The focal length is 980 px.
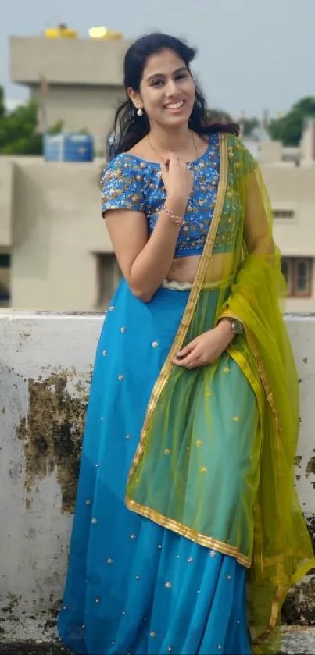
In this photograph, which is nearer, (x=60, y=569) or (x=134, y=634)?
(x=134, y=634)

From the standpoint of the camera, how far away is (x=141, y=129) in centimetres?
211

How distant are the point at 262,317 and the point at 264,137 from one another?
3308 centimetres

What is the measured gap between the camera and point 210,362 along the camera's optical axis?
1983 mm

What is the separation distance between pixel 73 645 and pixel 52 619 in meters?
0.22

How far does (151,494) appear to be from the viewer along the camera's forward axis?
1.99 metres

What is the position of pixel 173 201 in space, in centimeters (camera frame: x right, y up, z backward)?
(3, 24, -188)

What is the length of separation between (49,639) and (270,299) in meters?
0.94

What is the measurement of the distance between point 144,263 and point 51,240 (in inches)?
787

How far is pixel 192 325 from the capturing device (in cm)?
201

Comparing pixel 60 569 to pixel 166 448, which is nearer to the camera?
pixel 166 448

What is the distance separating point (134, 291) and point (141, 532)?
0.50 metres

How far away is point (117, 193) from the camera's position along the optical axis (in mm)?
1968

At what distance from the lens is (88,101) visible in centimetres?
3145

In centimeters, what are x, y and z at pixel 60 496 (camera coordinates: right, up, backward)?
(-23, -41, -234)

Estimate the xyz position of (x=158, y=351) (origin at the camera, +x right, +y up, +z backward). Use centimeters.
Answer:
(0, -5, -201)

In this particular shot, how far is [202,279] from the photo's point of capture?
1995 mm

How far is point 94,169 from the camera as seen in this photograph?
2044 cm

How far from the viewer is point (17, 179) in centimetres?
2044

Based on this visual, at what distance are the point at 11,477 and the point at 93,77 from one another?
96.5ft
